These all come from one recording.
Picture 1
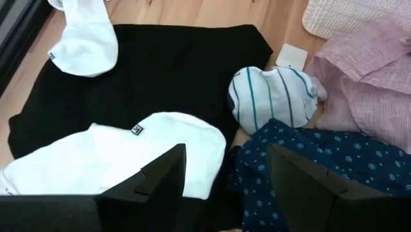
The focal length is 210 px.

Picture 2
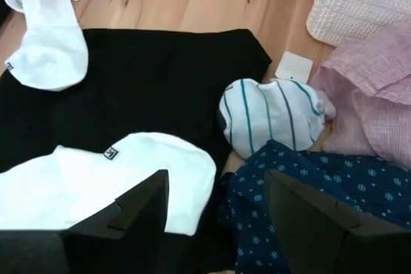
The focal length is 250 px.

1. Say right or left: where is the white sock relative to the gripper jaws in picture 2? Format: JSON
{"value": "left"}
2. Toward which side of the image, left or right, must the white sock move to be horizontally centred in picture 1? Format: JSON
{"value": "right"}
